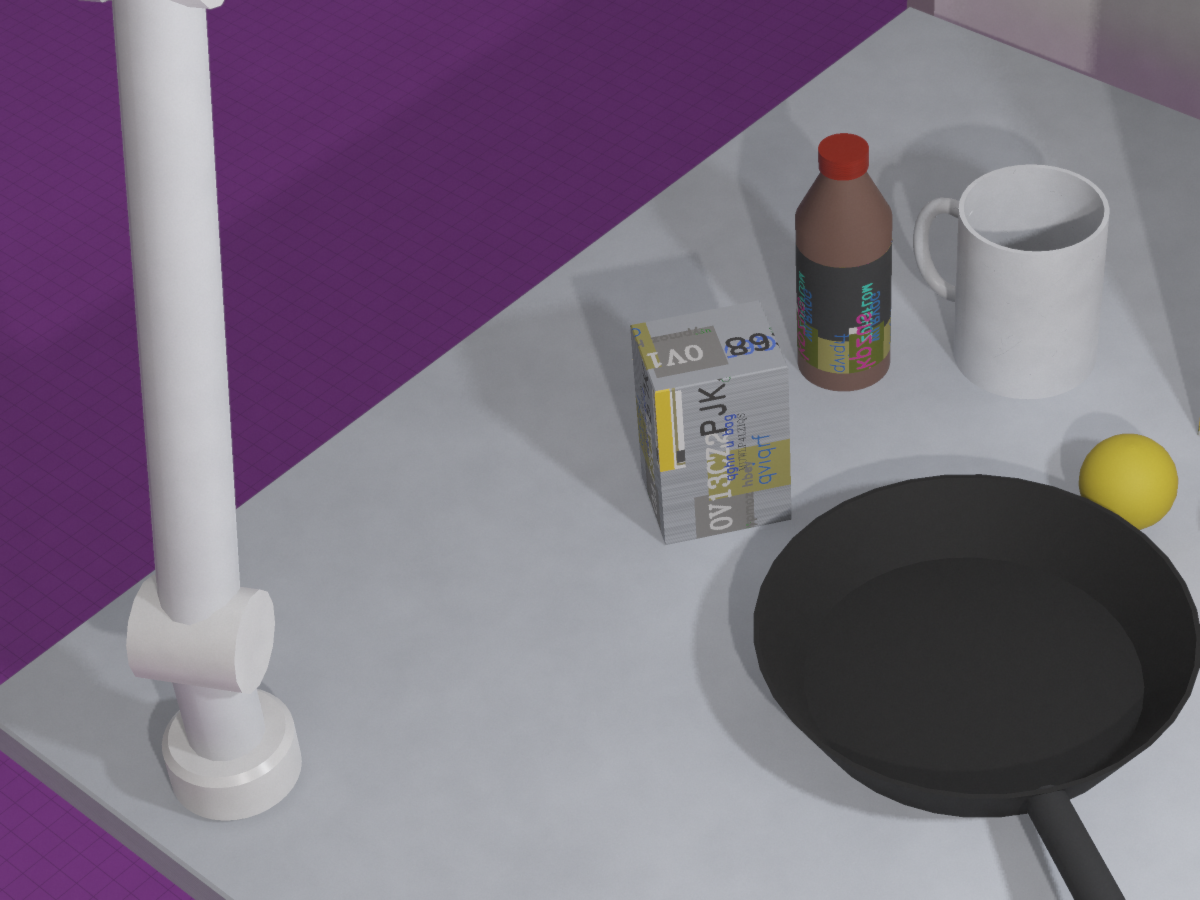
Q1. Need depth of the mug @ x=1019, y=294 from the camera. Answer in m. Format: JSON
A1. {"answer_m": 1.5}

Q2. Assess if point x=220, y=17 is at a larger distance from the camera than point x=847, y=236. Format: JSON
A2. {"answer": true}

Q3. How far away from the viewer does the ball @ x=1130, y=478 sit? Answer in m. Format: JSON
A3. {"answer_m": 1.4}

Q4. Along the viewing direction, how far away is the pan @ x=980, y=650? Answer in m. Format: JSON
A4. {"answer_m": 1.4}

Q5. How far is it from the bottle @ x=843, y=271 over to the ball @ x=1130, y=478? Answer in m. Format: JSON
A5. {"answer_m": 0.2}

